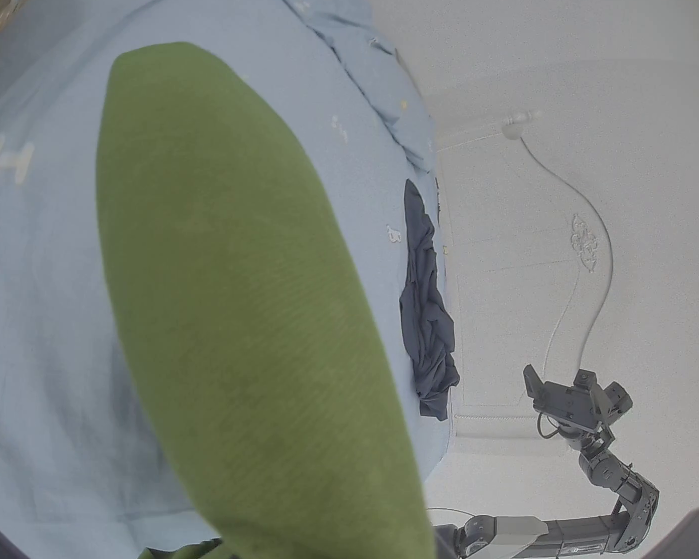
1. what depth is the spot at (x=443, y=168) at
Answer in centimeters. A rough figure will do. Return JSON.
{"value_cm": 119}
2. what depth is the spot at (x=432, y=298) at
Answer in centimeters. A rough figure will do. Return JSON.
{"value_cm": 59}
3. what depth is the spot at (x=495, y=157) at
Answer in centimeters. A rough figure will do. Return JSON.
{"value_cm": 106}
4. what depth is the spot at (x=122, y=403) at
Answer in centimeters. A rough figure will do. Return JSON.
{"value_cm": 11}
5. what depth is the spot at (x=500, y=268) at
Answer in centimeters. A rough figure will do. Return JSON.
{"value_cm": 91}
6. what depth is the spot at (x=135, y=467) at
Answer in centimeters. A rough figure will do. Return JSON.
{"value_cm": 10}
